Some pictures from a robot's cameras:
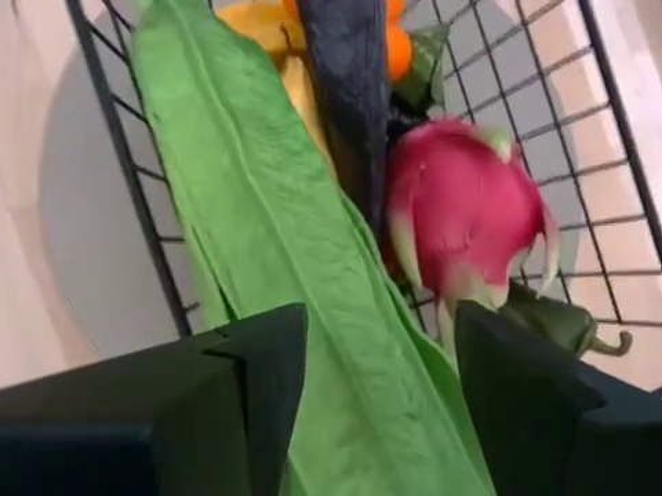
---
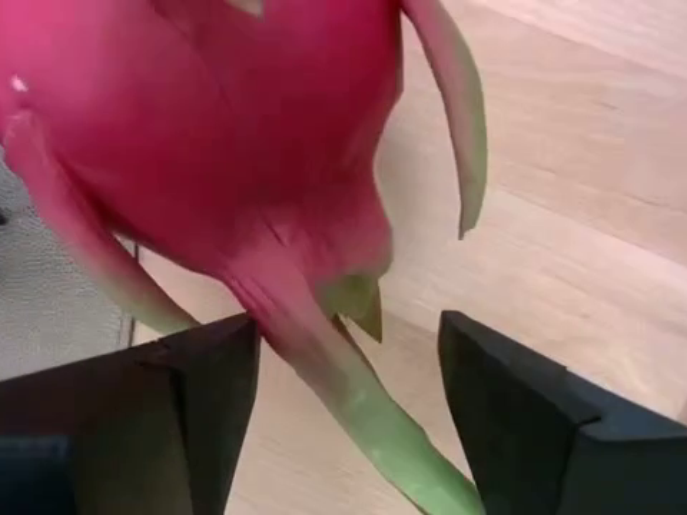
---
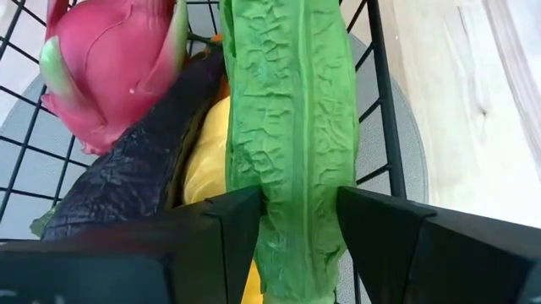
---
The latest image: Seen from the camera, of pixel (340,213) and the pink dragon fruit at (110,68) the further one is the pink dragon fruit at (110,68).
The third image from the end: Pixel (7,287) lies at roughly 26.7 cm from the camera.
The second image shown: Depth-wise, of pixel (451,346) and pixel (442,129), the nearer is pixel (451,346).
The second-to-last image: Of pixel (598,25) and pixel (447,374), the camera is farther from pixel (598,25).
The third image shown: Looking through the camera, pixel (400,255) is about 7.0 cm away.
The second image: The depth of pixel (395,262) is 14.2 cm.
